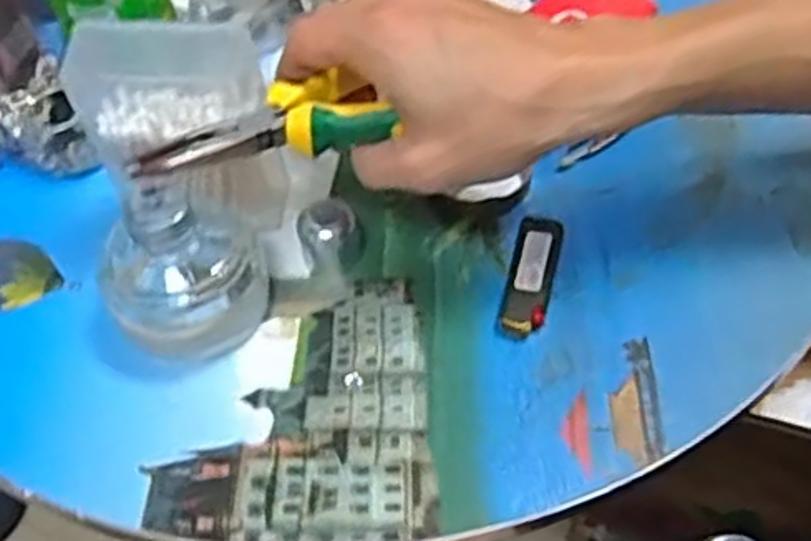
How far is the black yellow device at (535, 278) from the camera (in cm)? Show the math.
Edges: (545, 217), (516, 339)
True span: about 6.0 cm
Span in the image = sqrt((545 - 516)^2 + (339 - 217)^2) = 125 px
Focal length: about 940 px
Distance from the camera = focal length * true span / span in the image = 940 * 6.0 / 125 = 45.1 cm
